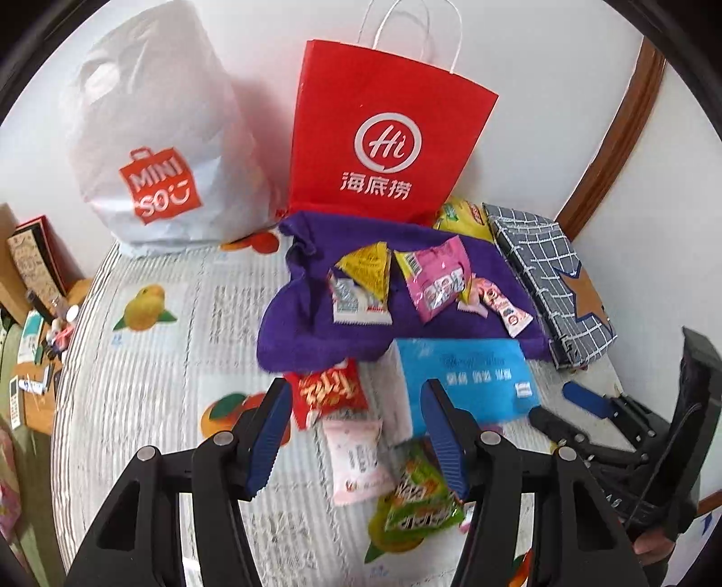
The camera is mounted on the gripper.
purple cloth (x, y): (306,316)
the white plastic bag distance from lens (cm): 17.0
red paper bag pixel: (388,136)
